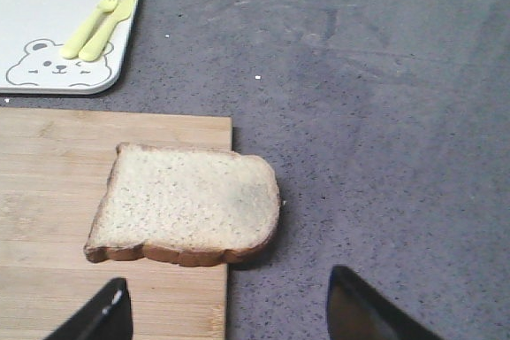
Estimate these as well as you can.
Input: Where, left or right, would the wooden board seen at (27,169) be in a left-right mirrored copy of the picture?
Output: right
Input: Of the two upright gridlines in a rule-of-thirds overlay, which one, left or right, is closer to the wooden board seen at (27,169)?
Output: left
